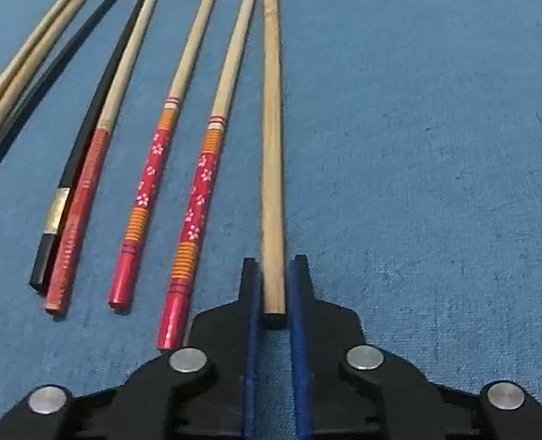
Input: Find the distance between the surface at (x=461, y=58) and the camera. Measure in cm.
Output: approx. 16.8 cm
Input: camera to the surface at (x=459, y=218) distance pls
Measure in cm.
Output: approx. 13.1 cm
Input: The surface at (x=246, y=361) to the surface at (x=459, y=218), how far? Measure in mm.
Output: approx. 83 mm
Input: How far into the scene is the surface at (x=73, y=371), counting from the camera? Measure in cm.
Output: approx. 12.7 cm
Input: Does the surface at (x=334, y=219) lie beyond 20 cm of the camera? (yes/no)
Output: no
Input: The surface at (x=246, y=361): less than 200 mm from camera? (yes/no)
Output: yes
